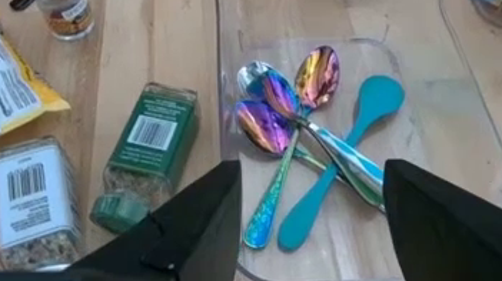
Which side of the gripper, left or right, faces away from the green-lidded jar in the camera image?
Right
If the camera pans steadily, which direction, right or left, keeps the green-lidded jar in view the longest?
Left
